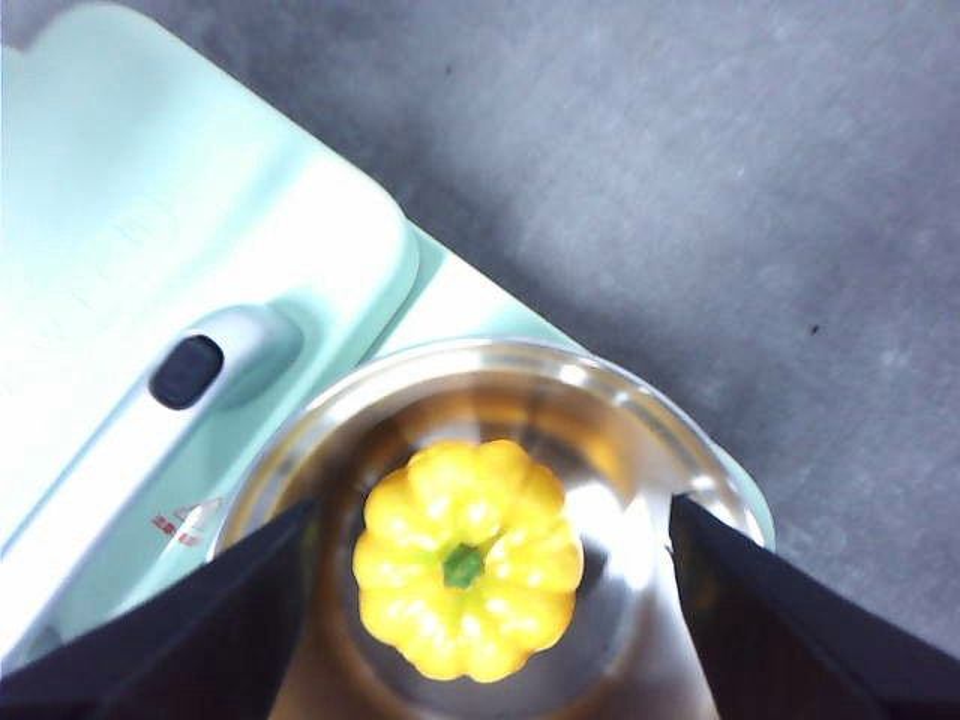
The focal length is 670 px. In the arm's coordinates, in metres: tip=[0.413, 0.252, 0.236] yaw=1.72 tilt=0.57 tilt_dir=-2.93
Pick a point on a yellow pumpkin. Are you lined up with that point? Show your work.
Yellow pumpkin: at (467, 560)
Where the gripper would land: (502, 509)
Error right in the picture ≈ -0.010 m
Error up in the picture ≈ -0.016 m
Picture right, in the arm's axes = (cos(yaw), sin(yaw)) = (cos(1.72), sin(1.72)) = (-0.149, 0.989)
Picture up, in the arm's axes = (-sin(yaw), cos(yaw)) = (-0.989, -0.149)
Move = error right · picture right + error up · picture up = -0.010 · (-0.149, 0.989) + (-0.016) · (-0.989, -0.149) = (0.017, -0.008) m
New position = tip + move = (0.413, 0.252) + (0.017, -0.008) = (0.430, 0.244) m
Length of the move = √(0.017² + (-0.008)²) = 0.019 m
Lined up (within 0.02 m)? 0.019 < 0.02, so yes
